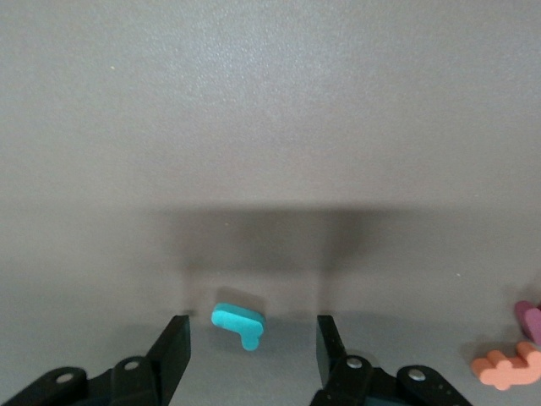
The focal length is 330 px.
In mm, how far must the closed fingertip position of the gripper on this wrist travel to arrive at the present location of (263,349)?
11

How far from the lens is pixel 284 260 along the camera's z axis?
15.6 cm

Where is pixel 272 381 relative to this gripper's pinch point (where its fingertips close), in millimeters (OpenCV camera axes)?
(10, 28, 4)

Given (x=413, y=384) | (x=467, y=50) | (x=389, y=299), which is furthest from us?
(x=389, y=299)

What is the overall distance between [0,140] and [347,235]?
0.164 meters

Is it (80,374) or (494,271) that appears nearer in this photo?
(80,374)

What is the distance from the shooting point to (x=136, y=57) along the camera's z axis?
13.9 cm

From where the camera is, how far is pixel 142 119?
0.144 m

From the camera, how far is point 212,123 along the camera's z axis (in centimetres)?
14.4

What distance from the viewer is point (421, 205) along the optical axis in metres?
0.150

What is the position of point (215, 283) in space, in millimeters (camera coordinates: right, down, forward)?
(-28, 37, 159)

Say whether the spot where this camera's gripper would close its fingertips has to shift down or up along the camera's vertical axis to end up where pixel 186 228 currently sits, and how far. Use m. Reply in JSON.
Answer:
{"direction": "up", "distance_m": 0.052}

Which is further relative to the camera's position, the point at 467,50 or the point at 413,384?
the point at 467,50

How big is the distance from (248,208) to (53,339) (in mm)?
121

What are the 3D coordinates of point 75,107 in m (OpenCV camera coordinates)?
(-0.087, -0.044, 0.143)

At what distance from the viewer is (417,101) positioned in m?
0.142

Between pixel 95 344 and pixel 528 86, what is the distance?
0.236 metres

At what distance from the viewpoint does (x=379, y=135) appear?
14.5cm

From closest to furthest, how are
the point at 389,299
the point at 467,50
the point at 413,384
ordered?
the point at 413,384
the point at 467,50
the point at 389,299

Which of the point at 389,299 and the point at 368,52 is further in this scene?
the point at 389,299

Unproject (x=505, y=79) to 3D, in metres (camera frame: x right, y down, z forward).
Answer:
(0.100, -0.055, 0.140)

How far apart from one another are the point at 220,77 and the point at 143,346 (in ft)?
0.446

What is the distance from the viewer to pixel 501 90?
14.1 cm

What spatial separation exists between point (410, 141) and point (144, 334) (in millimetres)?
158

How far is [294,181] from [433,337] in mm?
105

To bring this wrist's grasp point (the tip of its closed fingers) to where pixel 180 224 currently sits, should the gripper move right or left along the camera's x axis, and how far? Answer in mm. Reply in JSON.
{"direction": "left", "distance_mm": 33}

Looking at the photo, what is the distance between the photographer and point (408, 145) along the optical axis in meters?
0.145
